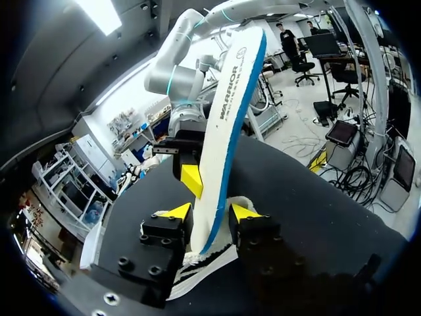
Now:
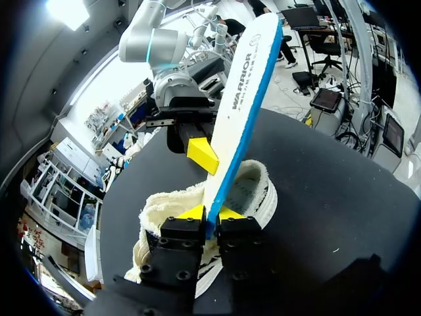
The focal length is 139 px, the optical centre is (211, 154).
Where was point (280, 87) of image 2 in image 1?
[301, 117]
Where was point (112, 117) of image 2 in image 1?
[135, 125]
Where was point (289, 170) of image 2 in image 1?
[276, 208]
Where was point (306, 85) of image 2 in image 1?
[326, 115]
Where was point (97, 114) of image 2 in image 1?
[121, 119]
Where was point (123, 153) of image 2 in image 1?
[141, 162]
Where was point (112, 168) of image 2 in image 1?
[128, 174]
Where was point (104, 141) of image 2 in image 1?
[124, 146]
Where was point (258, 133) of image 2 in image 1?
[259, 169]
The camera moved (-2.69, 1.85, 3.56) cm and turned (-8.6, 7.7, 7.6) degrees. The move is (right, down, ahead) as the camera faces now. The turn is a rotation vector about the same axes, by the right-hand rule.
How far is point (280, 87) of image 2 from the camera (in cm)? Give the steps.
Same point in image 1: (301, 117)
Lens distortion: too large to triangulate
Estimated depth ≈ 159.8 cm
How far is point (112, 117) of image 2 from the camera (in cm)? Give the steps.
Same point in image 1: (135, 125)
Lens distortion: too large to triangulate
Estimated depth ≈ 344.6 cm
